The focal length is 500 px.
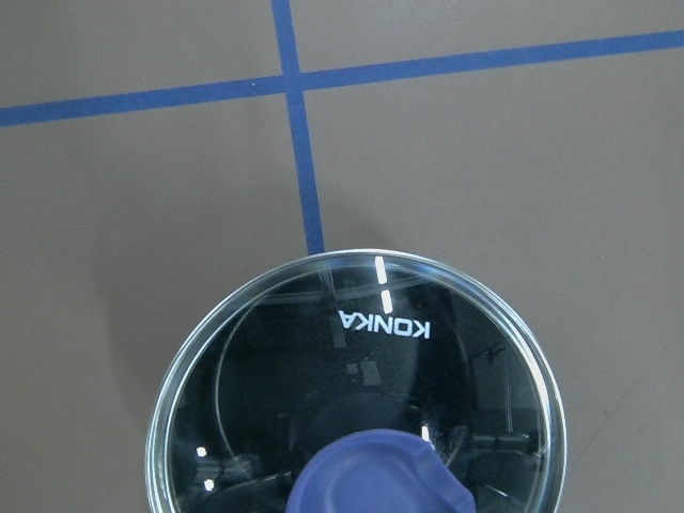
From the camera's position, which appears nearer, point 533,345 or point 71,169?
point 533,345

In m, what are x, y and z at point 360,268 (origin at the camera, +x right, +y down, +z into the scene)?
(0.009, 0.005, 0.227)

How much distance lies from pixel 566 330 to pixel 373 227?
0.135 meters

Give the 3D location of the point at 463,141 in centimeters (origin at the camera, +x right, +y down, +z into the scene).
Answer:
(7.1, -6.9, 29.2)

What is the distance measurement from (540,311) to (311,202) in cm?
15.3

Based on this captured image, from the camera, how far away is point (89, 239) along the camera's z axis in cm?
27.8

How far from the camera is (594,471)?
12.21 inches

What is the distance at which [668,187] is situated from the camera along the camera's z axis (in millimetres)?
303

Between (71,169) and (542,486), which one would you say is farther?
(71,169)

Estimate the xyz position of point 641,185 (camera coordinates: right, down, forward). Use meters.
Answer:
(0.183, -0.045, 0.302)

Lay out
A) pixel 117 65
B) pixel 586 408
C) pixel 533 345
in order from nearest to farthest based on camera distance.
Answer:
pixel 533 345, pixel 117 65, pixel 586 408

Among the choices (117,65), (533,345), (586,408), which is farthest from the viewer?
(586,408)

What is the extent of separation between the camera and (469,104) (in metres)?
0.291

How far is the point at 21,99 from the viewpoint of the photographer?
0.270 meters

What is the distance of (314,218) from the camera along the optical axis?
28.7 cm

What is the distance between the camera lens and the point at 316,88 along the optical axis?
283 millimetres

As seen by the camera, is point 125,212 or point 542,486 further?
point 125,212

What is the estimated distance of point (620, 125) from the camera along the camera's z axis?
29.9 centimetres

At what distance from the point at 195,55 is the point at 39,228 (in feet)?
0.426

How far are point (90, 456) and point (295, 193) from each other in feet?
0.630

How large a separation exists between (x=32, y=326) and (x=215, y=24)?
0.198 metres

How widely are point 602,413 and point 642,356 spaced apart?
0.143 ft

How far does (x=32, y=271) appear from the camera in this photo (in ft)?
0.906
